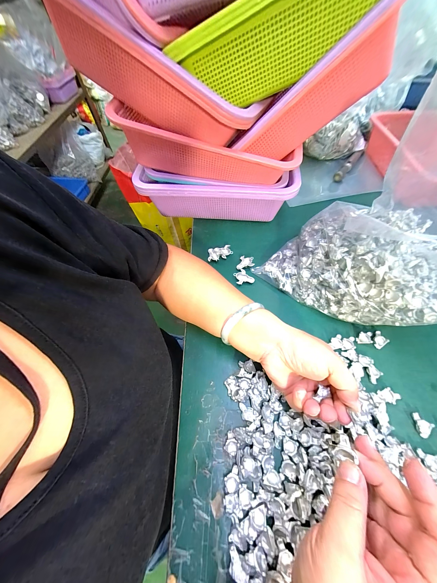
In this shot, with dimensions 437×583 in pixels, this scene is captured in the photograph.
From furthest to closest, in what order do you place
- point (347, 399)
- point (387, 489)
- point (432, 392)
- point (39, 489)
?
point (432, 392) → point (347, 399) → point (387, 489) → point (39, 489)

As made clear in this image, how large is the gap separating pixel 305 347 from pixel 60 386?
20.8 centimetres

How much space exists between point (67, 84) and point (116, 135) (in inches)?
53.11

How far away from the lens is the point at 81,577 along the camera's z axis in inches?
4.58

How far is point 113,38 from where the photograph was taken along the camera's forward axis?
0.212m

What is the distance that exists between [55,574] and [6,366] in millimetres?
118

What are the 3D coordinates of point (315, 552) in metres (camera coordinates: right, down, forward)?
(0.062, 0.168, 0.126)

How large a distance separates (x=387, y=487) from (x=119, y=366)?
22.2 centimetres

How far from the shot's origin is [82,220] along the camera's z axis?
168 mm

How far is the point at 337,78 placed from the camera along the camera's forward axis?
0.239 meters

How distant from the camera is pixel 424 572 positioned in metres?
0.110

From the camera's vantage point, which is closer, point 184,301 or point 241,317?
point 241,317

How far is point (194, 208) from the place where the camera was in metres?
0.385

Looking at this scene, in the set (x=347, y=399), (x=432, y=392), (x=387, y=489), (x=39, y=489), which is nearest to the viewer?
(x=39, y=489)

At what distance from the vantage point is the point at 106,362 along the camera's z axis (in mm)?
159

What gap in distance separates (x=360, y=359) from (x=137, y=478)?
0.959ft

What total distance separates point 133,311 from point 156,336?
0.123 ft

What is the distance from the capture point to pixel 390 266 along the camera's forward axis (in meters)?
0.230

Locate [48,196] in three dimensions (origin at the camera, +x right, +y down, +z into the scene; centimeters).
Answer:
(-12.7, -7.1, 14.7)

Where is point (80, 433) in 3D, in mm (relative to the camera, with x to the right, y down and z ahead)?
(-98, 101, 140)

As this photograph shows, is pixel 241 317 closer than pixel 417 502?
No

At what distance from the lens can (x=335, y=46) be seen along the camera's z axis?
21.5 cm

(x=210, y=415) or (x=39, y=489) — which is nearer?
(x=39, y=489)
